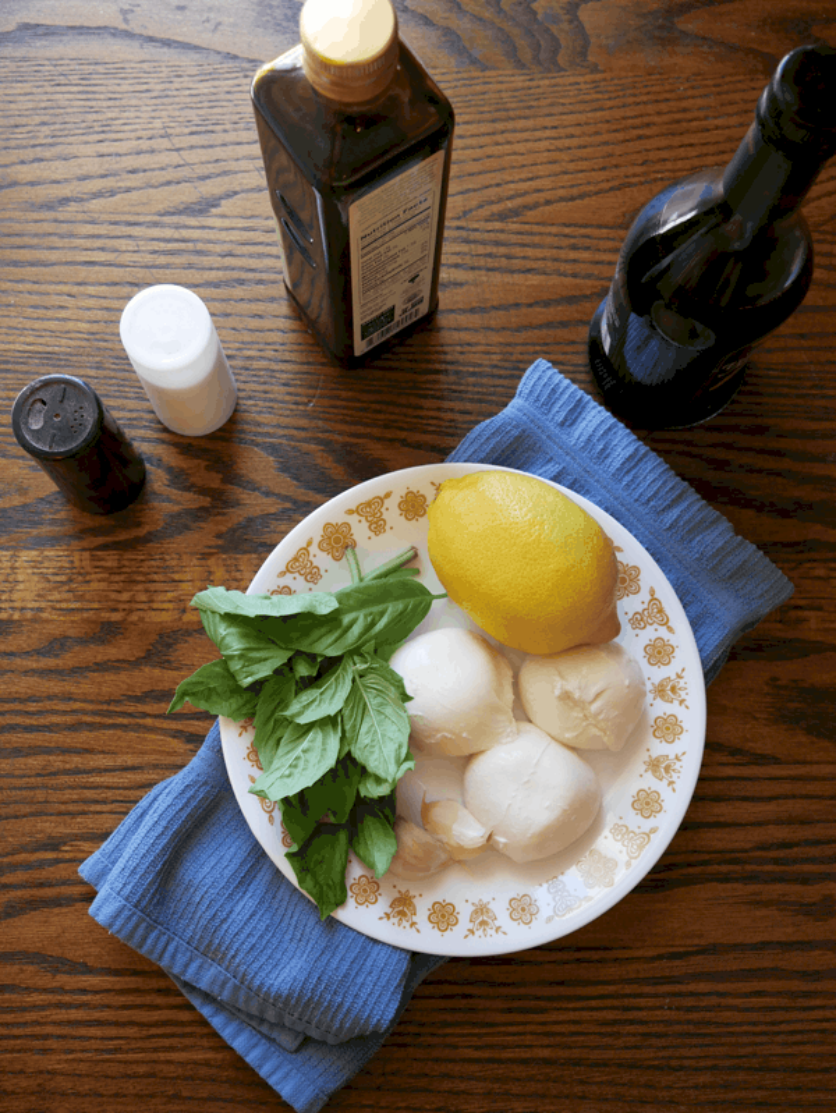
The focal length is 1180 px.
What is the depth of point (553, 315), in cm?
57.9
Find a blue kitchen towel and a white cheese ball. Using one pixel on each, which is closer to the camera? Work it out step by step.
Blue kitchen towel: pixel (637, 504), depth ~ 54.6 cm
White cheese ball: pixel (531, 794), depth ~ 48.5 cm
Comparison: 48.5 < 54.6
Answer: white cheese ball
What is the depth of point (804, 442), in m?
0.577
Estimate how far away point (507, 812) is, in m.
0.486
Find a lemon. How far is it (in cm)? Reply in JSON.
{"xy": [524, 562], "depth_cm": 47.0}
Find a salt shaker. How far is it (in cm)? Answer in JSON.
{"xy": [179, 358], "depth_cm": 51.1}
